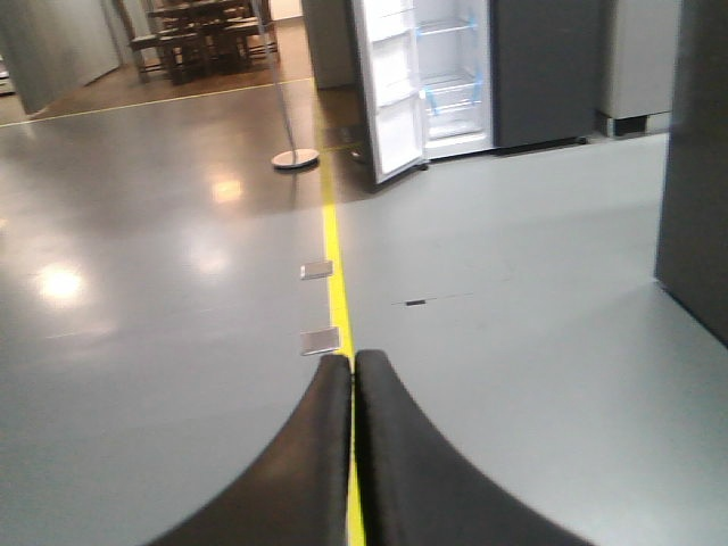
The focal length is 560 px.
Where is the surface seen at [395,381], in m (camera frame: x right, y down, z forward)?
(0.009, 0.027, 0.113)

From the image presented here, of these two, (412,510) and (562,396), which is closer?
(412,510)

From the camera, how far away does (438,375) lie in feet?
5.004

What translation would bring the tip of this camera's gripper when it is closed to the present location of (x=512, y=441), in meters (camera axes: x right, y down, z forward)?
(0.376, 0.419, 1.194)

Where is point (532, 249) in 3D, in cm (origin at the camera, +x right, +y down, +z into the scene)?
(65.9, 0.4, 203.7)

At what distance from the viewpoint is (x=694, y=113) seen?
4.712ft

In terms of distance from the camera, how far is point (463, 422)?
1.381m

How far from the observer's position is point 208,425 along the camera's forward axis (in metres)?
1.501

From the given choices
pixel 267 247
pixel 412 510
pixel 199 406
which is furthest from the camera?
pixel 267 247

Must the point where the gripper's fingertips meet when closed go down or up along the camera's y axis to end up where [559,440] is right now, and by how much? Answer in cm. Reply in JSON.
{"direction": "down", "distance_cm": 41.0}

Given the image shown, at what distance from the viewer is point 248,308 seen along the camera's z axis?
77.46 inches

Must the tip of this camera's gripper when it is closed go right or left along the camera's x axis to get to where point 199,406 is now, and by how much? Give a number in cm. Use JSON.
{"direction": "left", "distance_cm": 42.1}

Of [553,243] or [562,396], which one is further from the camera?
[553,243]

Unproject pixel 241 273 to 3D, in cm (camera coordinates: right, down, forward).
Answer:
(-42.7, 9.8, 220.7)

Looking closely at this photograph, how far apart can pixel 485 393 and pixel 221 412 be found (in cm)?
70.8

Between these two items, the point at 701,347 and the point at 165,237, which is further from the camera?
the point at 165,237

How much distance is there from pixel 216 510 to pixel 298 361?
1.644 m

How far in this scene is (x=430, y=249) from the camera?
2.138 metres

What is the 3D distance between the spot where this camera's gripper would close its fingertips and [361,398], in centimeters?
1.3

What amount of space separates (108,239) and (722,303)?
2.410 m

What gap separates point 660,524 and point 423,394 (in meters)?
0.578

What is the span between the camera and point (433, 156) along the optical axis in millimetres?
2865

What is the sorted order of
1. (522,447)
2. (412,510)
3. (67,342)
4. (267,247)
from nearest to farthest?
1. (412,510)
2. (522,447)
3. (67,342)
4. (267,247)

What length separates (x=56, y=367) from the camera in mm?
1833

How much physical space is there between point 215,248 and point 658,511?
1846 mm

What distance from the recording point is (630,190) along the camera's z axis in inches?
91.55

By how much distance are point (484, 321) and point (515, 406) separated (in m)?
0.352
